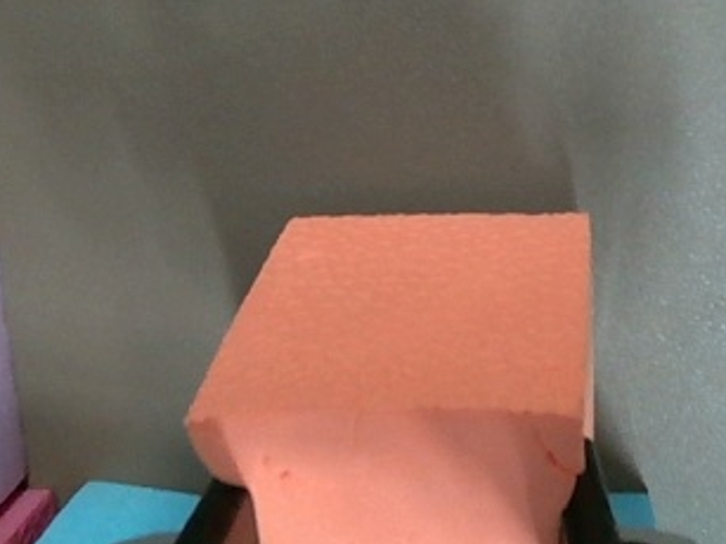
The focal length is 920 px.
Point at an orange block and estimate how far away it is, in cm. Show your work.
Pixel: (391, 398)
Opposite edges: (206, 462), (580, 462)
Span in pixels = 580 - 206 = 374 px
Real span ≈ 5.2 cm
Depth = focal length * real span / span in pixels = 920 * 5.2 / 374 = 12.8 cm
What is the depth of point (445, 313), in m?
0.139
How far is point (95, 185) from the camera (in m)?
0.193
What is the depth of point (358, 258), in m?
0.155
